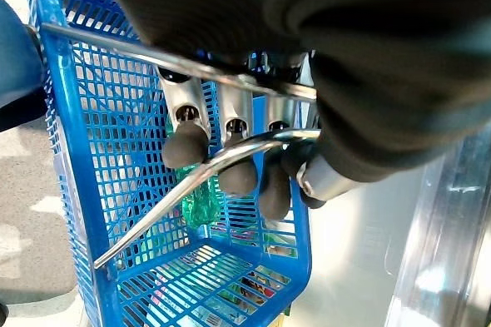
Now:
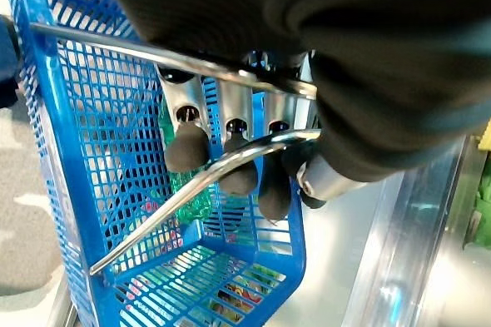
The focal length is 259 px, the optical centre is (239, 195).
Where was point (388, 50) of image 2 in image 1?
on the gripper
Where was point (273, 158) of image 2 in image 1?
on the gripper
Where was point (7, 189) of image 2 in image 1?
[28, 197]
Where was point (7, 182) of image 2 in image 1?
[27, 190]
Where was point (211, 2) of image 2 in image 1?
on the gripper
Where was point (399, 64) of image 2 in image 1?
on the gripper
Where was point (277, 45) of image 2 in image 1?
on the gripper
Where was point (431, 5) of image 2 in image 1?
on the gripper
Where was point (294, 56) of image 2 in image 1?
on the gripper
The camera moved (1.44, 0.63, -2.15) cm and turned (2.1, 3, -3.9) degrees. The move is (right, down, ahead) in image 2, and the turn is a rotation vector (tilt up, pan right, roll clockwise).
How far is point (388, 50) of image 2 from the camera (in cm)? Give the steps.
In image 1: it moves with the camera, so can't triangulate
Depth by eye: about 4.8 cm
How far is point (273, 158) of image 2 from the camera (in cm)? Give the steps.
In image 1: it moves with the camera, so can't triangulate
Depth by eye: about 13.4 cm
